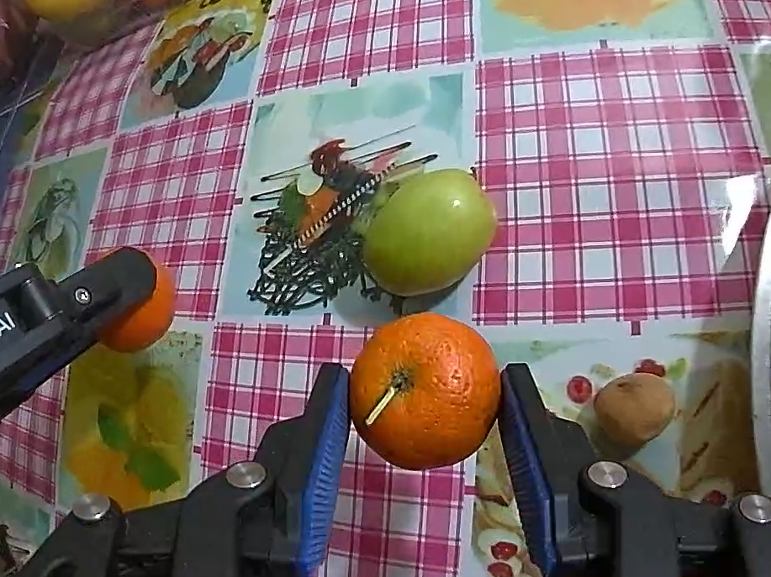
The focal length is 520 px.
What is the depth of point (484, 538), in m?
0.17
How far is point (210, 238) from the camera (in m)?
0.25
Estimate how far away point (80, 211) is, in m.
0.30
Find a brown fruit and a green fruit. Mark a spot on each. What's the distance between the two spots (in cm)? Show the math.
Brown fruit: at (633, 406), depth ≈ 14.9 cm
Green fruit: at (437, 224), depth ≈ 17.4 cm
Gap in the image plane ≈ 8.5 cm
Depth gap = 17.4 − 14.9 = 2.5 cm
Distance = √(gap in the image plane² + depth gap²) = √(8.5² + 2.5²) = 8.9 cm
